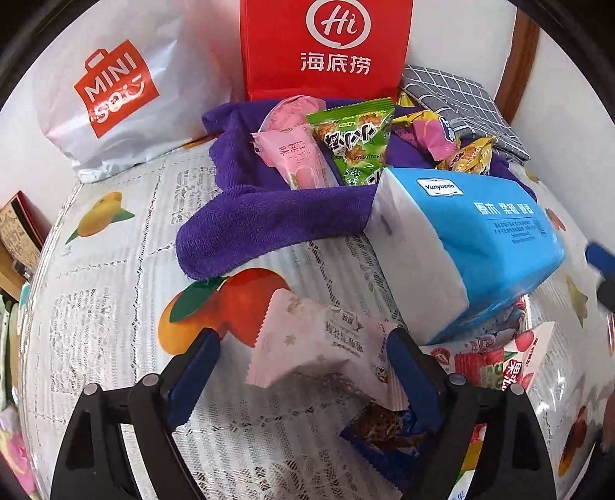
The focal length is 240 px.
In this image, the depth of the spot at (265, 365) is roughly 9.0 cm.
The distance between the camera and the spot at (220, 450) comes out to 8.2 cm.
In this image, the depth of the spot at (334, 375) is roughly 9.1 cm.
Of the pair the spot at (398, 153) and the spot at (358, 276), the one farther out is the spot at (398, 153).
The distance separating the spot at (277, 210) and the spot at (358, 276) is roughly 6.2 cm.
